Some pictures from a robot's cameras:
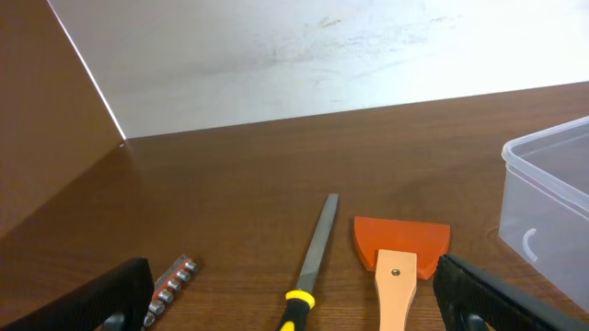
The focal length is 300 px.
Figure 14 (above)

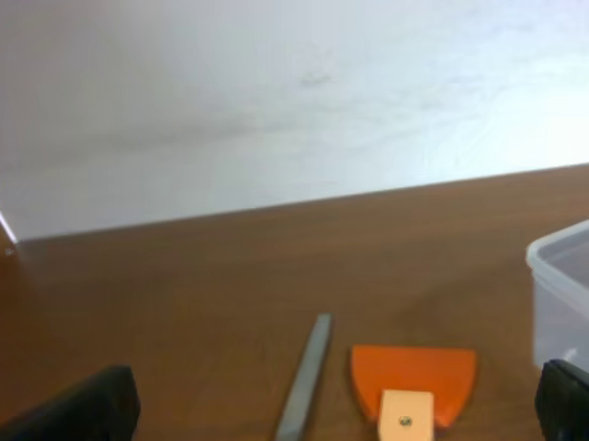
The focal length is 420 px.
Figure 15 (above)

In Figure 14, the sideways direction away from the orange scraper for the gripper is left.
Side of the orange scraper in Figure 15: right.
